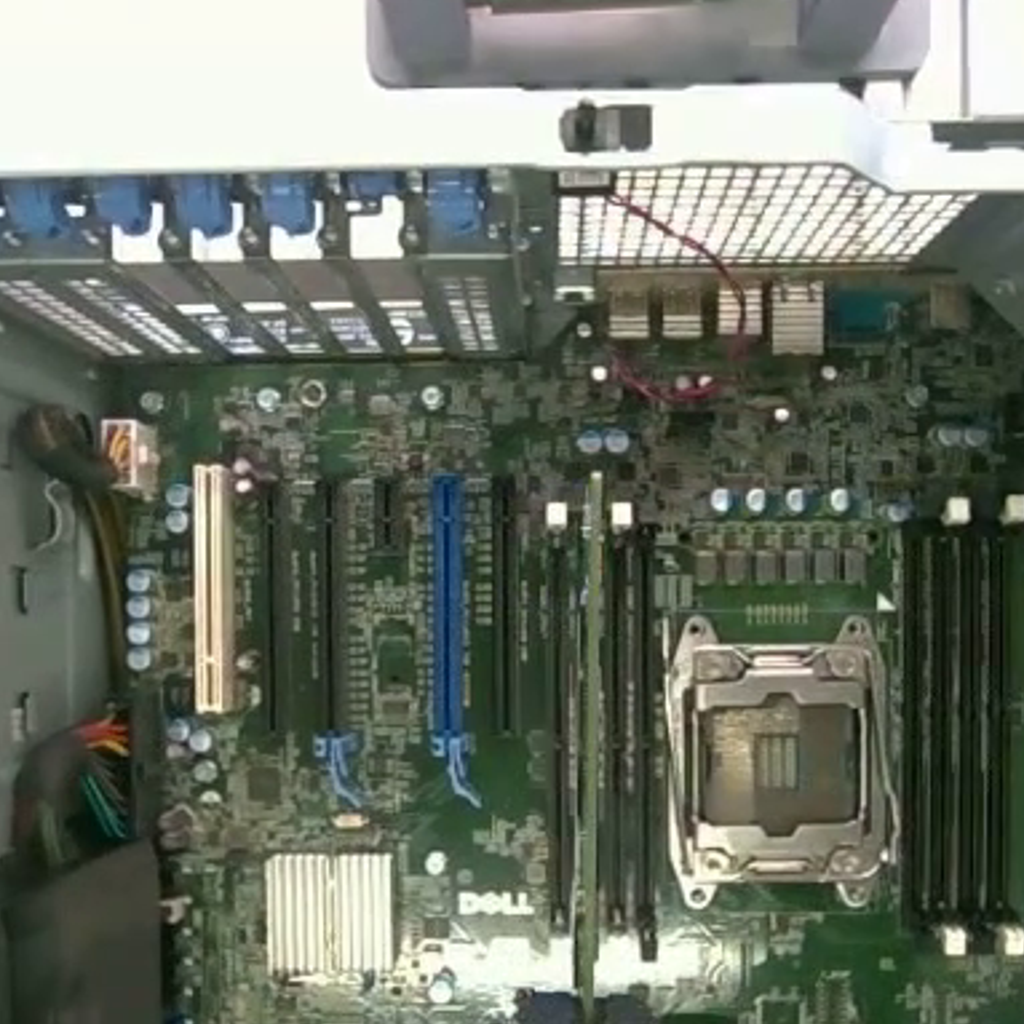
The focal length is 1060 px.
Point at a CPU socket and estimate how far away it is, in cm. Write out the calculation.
Pixel: (782, 771)
Edges: (778, 646), (783, 881)
Apparent size = √((783 - 778)² + (881 - 646)²) = 235 px
Physical size ≈ 8.4 cm
Depth = focal length · physical size / apparent size = 1060 · 8.4 / 235 = 37.9 cm
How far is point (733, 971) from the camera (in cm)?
37.9
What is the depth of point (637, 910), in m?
0.38
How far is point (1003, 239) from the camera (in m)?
0.29
